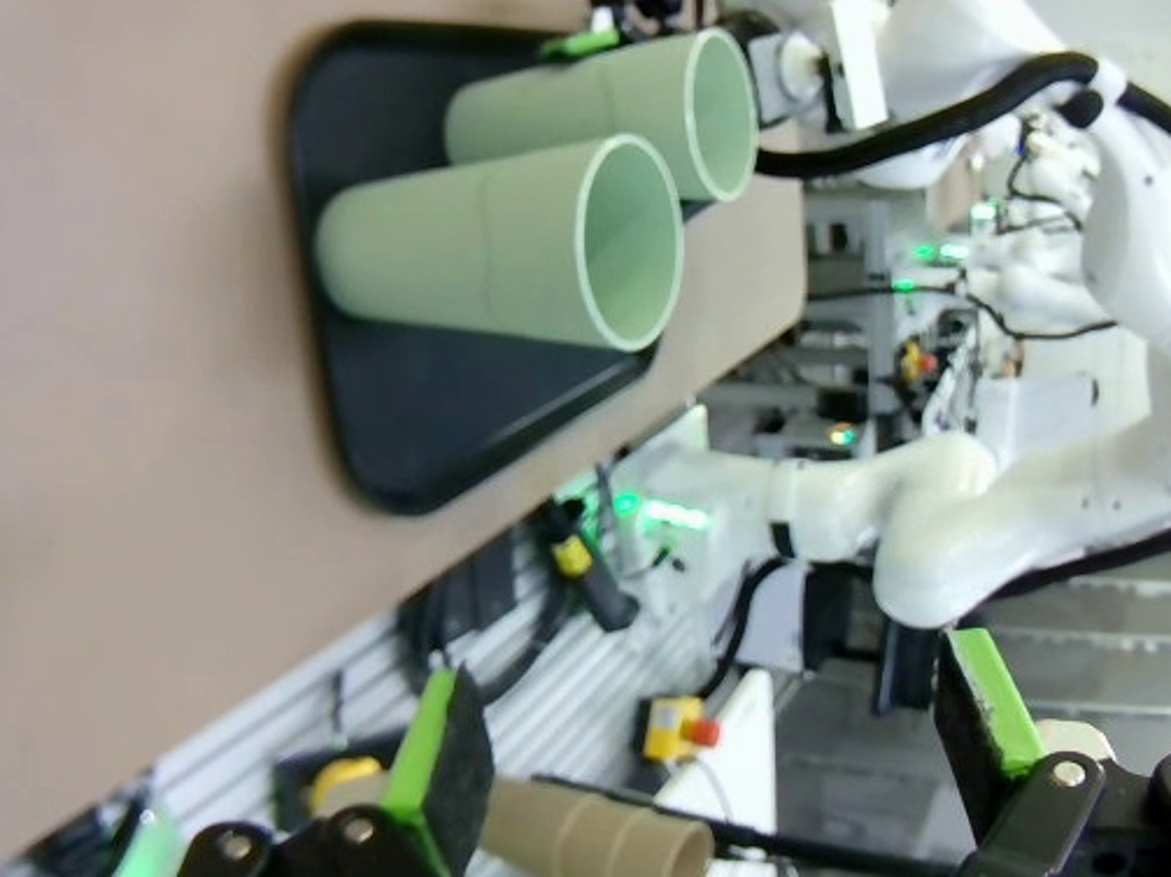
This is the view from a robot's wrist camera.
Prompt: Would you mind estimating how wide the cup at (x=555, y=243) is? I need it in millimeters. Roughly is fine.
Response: 73 mm

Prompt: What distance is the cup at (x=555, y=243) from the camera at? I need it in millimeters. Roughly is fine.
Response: 306 mm

